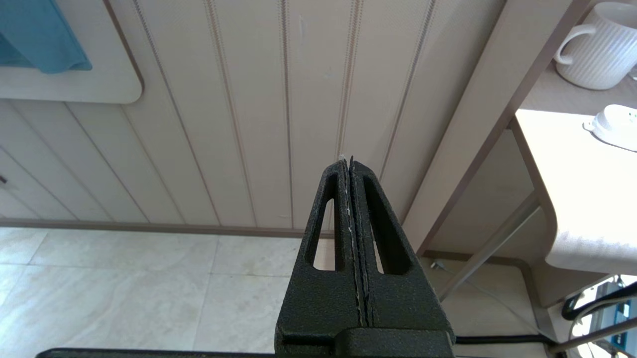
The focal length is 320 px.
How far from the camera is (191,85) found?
25.70 inches

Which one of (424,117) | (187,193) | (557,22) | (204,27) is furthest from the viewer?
(187,193)

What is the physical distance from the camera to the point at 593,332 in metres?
0.849

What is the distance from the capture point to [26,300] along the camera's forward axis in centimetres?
96.3

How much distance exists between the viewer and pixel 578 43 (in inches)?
18.89

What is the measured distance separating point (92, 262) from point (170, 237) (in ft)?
0.794

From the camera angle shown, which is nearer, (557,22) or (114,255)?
(557,22)

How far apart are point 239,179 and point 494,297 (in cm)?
85.8

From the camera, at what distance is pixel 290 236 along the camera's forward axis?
3.646 ft

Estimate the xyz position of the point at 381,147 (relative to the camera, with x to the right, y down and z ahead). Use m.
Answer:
(0.146, -0.086, 0.783)

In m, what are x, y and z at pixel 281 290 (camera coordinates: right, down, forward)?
(-0.124, 0.334, 1.021)

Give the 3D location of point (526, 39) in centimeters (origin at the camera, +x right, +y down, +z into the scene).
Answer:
(26.7, -18.8, 42.4)

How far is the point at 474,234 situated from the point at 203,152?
819 mm

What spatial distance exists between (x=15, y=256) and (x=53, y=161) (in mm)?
464

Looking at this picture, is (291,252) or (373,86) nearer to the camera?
(373,86)

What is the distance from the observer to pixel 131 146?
31.06 inches

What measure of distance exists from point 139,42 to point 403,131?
1.816ft

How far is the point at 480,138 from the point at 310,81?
32.8 cm

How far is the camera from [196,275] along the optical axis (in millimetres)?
1012

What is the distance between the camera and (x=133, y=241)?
1068mm

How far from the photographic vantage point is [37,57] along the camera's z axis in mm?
555

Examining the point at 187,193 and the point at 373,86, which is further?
the point at 187,193

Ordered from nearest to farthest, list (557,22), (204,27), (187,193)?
1. (557,22)
2. (204,27)
3. (187,193)
